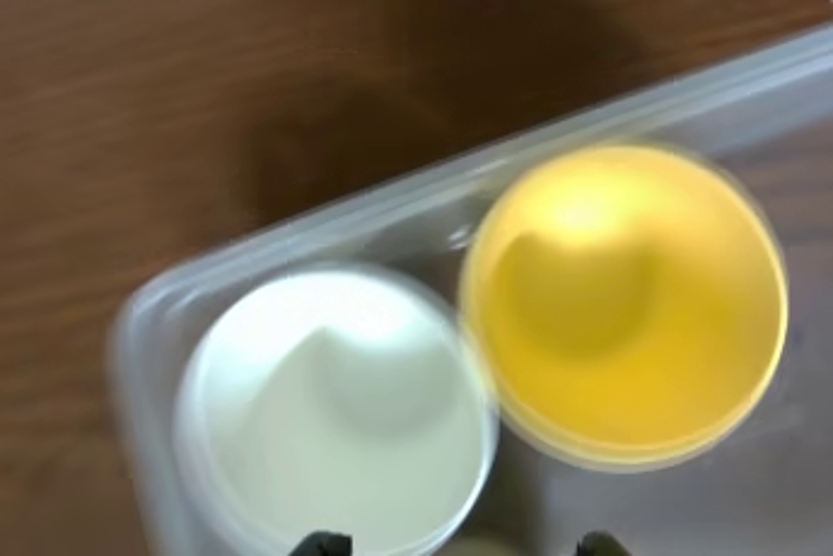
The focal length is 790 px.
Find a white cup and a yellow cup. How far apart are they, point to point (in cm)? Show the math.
White cup: pixel (336, 400), depth ≈ 19.7 cm
Yellow cup: pixel (621, 291), depth ≈ 20.9 cm
Gap in the image plane ≈ 7.9 cm
Depth gap = 20.9 - 19.7 = 1.2 cm
Straight-line distance = sqrt(gap in the image plane^2 + depth gap^2) = sqrt(7.9^2 + 1.2^2) = 8.0 cm
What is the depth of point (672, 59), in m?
0.270
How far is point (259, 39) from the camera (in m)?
0.279
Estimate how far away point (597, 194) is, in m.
0.192
